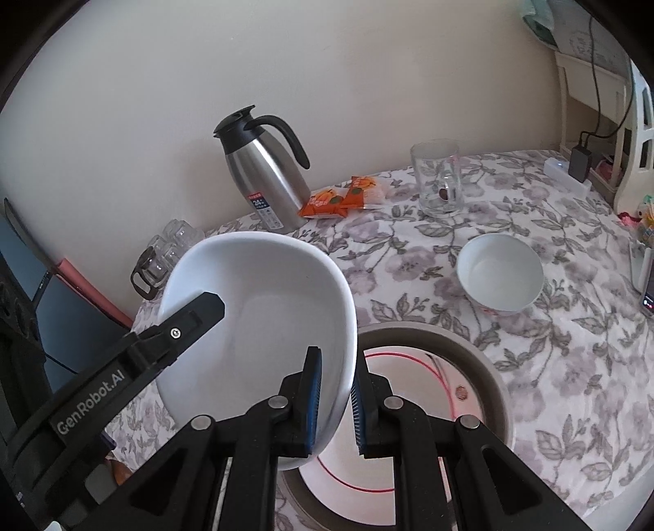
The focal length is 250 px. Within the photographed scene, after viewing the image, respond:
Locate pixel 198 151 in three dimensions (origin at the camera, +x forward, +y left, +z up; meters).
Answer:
(0.516, 0.348, 0.356)

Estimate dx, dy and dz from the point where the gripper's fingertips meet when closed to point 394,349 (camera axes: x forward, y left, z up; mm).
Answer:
(112, -61, -26)

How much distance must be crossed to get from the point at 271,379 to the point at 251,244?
0.086 metres

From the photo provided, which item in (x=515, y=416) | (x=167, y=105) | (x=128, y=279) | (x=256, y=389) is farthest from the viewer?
(x=128, y=279)

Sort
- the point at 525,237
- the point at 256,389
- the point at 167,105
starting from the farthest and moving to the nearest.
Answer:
the point at 167,105 > the point at 525,237 > the point at 256,389

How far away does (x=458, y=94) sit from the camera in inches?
14.74

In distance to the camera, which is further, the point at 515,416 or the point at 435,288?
the point at 435,288

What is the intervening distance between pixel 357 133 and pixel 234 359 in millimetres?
531

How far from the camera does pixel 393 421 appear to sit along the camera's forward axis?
0.070 metres

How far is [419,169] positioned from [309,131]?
29.2 cm

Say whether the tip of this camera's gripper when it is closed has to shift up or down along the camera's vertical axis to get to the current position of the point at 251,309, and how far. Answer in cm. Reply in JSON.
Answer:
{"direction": "up", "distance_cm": 2.2}

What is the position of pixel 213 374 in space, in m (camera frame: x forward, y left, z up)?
(0.143, 0.076, -0.056)

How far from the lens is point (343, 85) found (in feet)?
1.308

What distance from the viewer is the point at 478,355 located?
0.198 m

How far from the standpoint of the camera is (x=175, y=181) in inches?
22.91

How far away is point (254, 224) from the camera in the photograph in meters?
0.611

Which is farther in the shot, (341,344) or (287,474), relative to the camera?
(287,474)

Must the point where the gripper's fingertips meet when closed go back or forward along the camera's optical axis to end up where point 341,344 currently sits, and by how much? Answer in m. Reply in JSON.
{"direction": "back", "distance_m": 0.034}

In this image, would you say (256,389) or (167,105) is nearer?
(256,389)

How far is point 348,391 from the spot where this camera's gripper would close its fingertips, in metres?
0.042

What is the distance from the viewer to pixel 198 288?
0.133 meters

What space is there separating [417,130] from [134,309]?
1641 mm

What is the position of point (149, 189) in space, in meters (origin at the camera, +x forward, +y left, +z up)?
(0.595, 0.576, 0.310)

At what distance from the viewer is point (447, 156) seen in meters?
0.306

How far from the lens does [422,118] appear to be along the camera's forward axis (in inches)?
17.24

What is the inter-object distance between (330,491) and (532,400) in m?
0.234

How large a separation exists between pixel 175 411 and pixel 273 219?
44.5cm
